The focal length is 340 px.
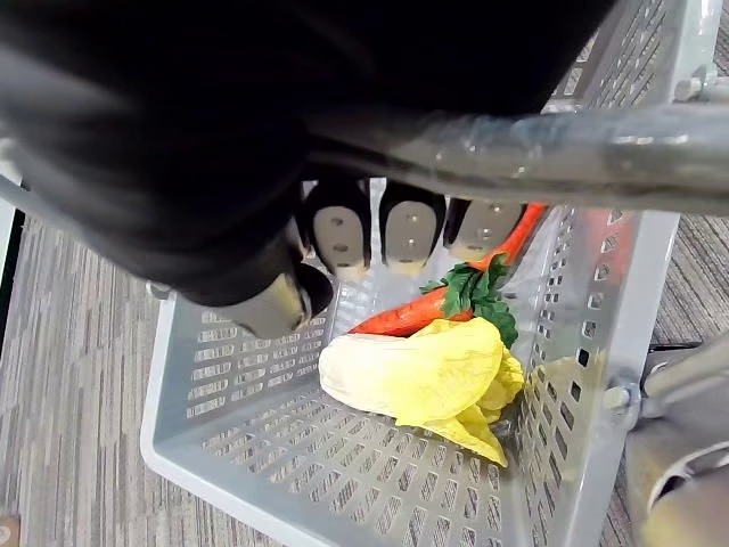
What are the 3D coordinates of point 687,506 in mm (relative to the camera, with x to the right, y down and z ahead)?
(89, 59, 89)

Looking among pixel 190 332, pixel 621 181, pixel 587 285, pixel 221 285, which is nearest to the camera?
pixel 621 181

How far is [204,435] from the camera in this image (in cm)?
27.4

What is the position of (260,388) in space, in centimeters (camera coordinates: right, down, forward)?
(-9.1, 9.6, 32.8)

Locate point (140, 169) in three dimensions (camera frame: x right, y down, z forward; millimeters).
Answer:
(-31, -17, 49)

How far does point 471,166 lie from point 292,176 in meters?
0.031

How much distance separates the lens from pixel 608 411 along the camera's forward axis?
126mm

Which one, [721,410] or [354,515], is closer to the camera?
[721,410]

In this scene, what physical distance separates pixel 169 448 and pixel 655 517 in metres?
0.279

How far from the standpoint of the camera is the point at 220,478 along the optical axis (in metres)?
0.233

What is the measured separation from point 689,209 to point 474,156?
30 mm

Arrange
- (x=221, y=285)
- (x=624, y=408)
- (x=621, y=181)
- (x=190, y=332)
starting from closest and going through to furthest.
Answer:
1. (x=621, y=181)
2. (x=221, y=285)
3. (x=624, y=408)
4. (x=190, y=332)

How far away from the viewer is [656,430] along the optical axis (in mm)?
109

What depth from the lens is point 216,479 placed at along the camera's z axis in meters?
0.232

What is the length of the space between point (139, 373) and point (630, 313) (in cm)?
96.1

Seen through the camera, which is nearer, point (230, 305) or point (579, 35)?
point (579, 35)

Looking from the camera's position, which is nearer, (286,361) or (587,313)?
(587,313)

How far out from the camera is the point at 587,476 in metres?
0.131

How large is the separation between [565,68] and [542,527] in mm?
212

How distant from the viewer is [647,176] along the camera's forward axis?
0.148 ft

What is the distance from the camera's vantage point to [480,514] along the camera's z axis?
229 millimetres

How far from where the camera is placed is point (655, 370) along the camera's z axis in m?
0.112

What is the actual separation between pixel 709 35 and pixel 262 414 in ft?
1.175
